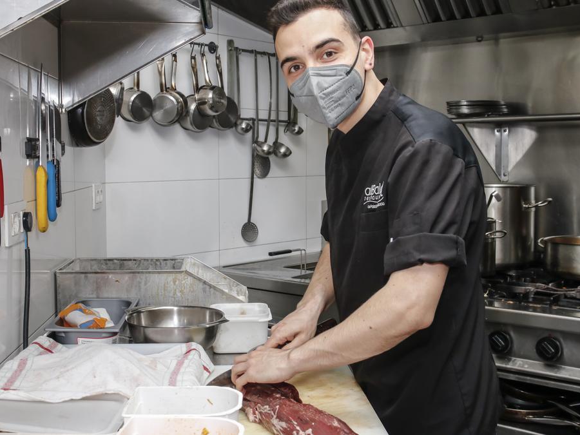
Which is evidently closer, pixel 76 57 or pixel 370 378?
pixel 370 378

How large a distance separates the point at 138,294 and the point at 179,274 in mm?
135

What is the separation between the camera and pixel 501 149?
280 cm

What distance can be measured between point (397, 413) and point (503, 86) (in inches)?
72.3

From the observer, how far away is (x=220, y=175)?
3045 mm

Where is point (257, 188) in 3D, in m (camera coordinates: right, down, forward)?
(-0.16, -0.14, 3.18)

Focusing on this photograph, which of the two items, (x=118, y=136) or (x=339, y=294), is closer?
(x=339, y=294)

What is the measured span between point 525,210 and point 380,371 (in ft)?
4.30

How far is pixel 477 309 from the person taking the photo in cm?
143

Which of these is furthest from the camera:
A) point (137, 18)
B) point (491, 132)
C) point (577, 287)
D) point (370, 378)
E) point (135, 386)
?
point (491, 132)

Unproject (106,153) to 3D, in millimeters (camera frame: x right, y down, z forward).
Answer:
(-742, -261, 2679)

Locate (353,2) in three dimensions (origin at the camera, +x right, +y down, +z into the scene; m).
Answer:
(0.28, -0.94, 2.93)

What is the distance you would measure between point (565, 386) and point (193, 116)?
1.75 m

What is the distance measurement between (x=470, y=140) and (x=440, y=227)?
1.80 m

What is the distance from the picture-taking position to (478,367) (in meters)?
1.42

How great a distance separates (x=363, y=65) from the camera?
1.42 meters

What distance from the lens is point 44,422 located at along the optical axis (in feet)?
3.45

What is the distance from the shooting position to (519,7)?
2618 mm

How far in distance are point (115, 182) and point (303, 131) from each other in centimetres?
104

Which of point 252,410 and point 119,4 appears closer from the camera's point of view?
point 252,410

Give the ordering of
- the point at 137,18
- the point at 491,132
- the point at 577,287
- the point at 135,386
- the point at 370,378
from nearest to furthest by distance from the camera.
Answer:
1. the point at 135,386
2. the point at 370,378
3. the point at 137,18
4. the point at 577,287
5. the point at 491,132

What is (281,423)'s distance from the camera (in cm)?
114

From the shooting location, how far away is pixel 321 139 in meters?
3.44
